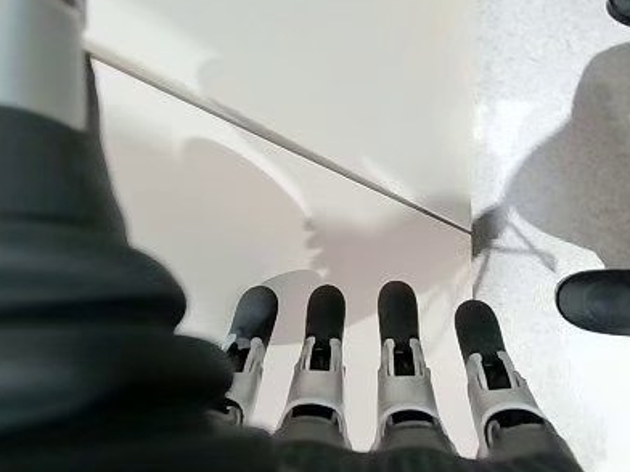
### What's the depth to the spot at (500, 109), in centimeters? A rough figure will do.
About 56 centimeters.

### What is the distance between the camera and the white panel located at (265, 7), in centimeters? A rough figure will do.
About 19 centimeters.

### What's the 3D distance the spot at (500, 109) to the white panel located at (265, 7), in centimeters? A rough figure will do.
About 45 centimeters.

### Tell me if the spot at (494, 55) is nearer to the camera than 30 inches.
Yes.

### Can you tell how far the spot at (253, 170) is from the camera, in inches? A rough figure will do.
About 7 inches.

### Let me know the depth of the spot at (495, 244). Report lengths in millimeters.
About 551 millimeters.

